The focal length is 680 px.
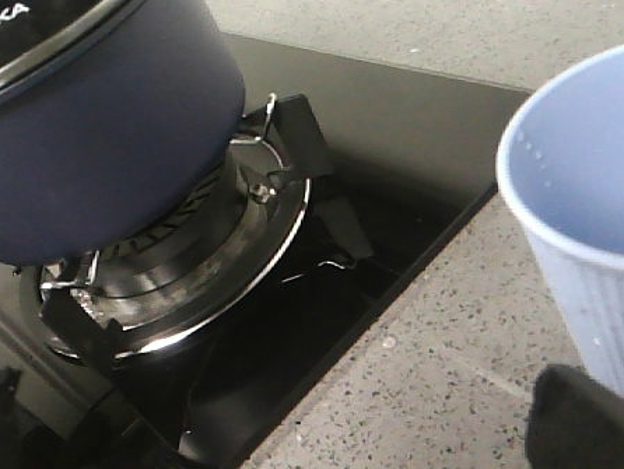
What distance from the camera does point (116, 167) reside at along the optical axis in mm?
268

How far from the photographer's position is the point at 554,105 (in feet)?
0.616

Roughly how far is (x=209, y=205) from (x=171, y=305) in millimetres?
53

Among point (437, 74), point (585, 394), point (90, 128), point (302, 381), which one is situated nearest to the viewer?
point (585, 394)

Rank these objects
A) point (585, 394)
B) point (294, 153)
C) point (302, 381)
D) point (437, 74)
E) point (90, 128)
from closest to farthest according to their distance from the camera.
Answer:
1. point (585, 394)
2. point (90, 128)
3. point (302, 381)
4. point (294, 153)
5. point (437, 74)

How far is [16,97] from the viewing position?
23.7 centimetres

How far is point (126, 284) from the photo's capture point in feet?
1.082

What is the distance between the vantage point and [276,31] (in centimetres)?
53.0

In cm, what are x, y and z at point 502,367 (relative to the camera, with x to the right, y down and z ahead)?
(7.0, 4.9, 25.7)

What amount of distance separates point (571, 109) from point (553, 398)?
114 millimetres

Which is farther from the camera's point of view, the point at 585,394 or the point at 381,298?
the point at 381,298

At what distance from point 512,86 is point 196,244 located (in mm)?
181

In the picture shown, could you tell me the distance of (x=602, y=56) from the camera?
0.188m

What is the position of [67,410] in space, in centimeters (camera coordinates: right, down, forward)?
(-11.6, 8.3, 32.2)

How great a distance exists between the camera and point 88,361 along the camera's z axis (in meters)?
0.303

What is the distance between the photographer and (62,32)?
0.235m

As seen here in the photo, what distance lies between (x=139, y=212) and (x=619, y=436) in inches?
9.05

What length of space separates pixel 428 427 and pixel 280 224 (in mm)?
130

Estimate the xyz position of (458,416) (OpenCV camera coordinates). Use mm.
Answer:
(52, 65, 250)

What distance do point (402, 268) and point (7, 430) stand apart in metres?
0.224

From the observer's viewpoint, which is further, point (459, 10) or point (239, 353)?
point (459, 10)

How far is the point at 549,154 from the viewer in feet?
0.613

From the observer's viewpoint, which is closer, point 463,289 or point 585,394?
point 585,394
